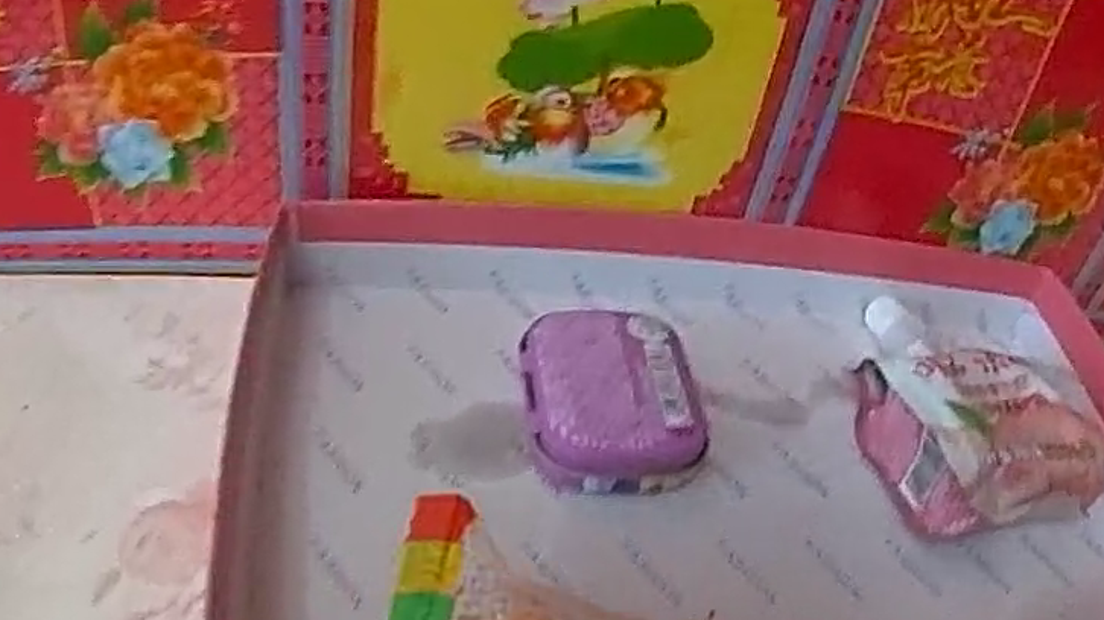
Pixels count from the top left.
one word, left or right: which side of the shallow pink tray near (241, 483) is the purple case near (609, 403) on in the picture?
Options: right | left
right
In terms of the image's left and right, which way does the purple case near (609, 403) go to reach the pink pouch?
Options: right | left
right
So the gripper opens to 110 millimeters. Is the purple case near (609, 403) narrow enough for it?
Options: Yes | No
Yes
